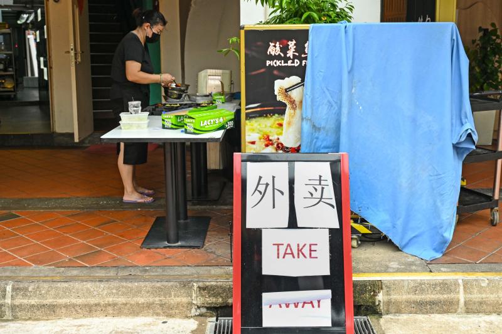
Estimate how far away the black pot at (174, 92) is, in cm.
616.4
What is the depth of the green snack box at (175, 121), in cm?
491.0
